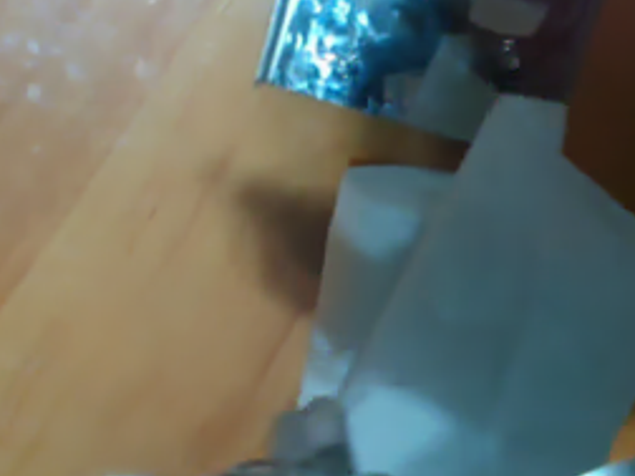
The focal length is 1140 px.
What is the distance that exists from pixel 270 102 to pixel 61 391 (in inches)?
4.78

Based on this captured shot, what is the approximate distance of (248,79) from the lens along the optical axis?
1.196 ft

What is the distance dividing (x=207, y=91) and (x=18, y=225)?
0.249ft

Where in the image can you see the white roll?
(505, 311)

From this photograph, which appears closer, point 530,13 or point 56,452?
point 530,13

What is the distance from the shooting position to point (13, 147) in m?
0.36

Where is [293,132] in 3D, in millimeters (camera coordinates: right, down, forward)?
(-8, -35, 370)

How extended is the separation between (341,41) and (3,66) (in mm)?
108

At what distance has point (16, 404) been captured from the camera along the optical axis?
15.32 inches

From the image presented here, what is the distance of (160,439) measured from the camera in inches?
15.61

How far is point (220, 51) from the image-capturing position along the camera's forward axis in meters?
0.36

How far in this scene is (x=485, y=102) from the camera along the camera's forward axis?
369mm

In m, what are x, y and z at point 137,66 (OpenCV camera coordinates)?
(-0.058, -0.055, 0.361)

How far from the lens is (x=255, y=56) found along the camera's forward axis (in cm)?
36.3

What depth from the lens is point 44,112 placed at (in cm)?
36.3

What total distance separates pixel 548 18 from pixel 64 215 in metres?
0.17

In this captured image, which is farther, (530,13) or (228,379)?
(228,379)
